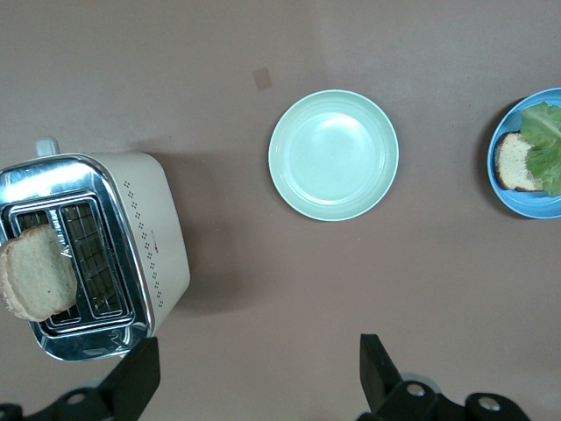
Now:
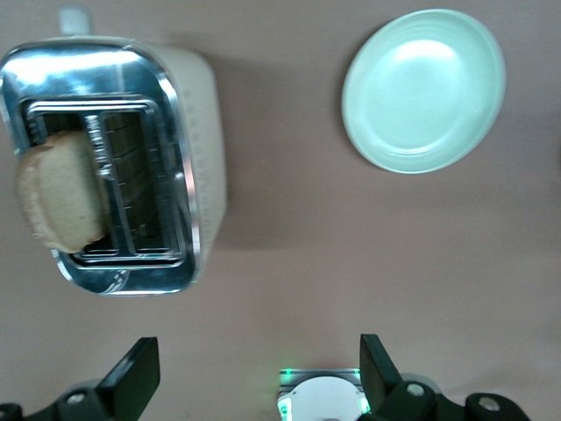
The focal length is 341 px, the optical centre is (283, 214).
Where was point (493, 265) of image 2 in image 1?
[452, 294]
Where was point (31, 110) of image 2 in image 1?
[10, 213]
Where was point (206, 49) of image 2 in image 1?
[157, 150]
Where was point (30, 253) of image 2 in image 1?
[27, 343]
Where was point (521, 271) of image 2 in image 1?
[480, 297]
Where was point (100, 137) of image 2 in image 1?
[59, 225]
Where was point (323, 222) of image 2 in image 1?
[280, 276]
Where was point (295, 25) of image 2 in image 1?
[223, 121]
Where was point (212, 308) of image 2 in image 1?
[195, 376]
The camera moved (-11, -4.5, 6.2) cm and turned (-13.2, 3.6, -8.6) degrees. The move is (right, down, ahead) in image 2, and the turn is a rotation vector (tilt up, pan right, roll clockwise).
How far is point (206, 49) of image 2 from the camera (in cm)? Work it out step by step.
Same point in image 1: (157, 150)
Lens distortion: small
Corrected for the turn = (157, 150) rotated by (13.2, -3.6, 8.6) degrees = (139, 38)
Parallax in x = 139 - 206 = -67 px
Pixels from centre = 139 - 283 = -144 px
Depth = (focal length × move right - pixels from centre × move ahead) / parallax = (341 × (-11) - (-144) × 6.2) / (-67) = (-3751 - (-892.8)) / (-67) = -2858.2 / (-67) = 42.7 cm
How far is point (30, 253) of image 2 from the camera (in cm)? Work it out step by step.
Same point in image 1: (27, 343)
Lens distortion: small
Corrected for the turn = (27, 343) rotated by (13.2, -3.6, 8.6) degrees = (-6, 223)
Parallax in x = -6 - 30 = -36 px
Pixels from centre = -6 - 283 = -289 px
Depth = (focal length × move right - pixels from centre × move ahead) / parallax = (341 × (-11) - (-289) × 6.2) / (-36) = (-3751 - (-1791.8)) / (-36) = -1959.2 / (-36) = 54.4 cm
